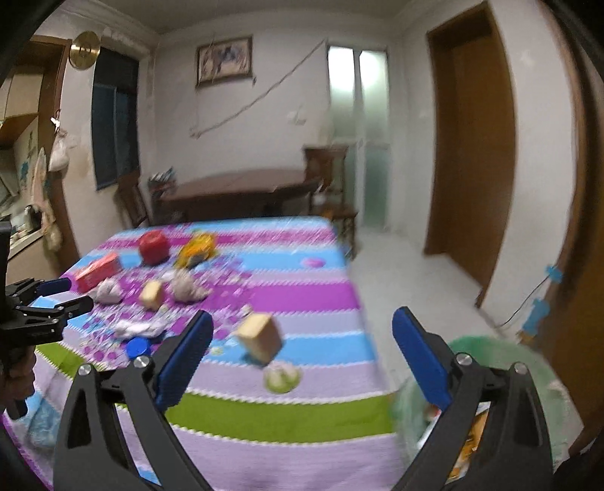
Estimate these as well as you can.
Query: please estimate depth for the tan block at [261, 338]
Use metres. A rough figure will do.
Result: 0.22m
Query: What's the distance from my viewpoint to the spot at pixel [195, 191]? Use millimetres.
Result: 1207mm
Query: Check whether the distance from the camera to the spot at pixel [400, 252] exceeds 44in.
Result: yes
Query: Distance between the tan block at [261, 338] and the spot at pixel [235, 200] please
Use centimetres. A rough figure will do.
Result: 99cm
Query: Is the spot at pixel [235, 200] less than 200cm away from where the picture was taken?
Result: yes
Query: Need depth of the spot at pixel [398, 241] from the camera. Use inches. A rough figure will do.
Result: 86in
